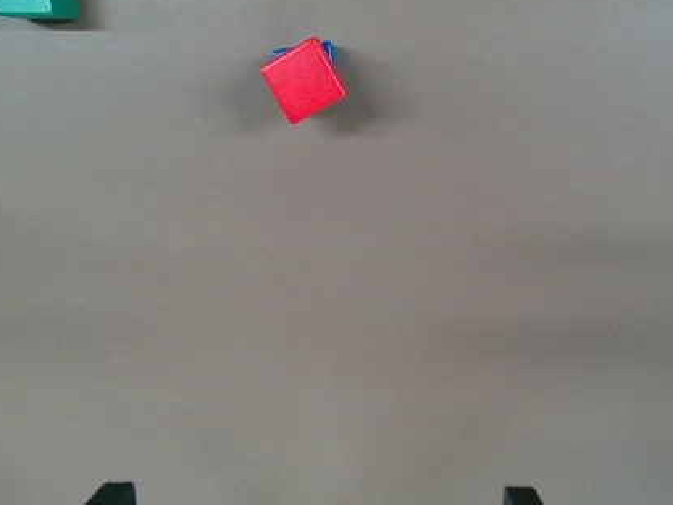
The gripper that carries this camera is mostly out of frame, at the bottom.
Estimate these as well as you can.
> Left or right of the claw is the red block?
left
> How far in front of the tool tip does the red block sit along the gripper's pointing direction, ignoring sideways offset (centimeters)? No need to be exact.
roughly 34 centimetres
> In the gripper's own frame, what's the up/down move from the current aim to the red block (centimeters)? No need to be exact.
17 centimetres up
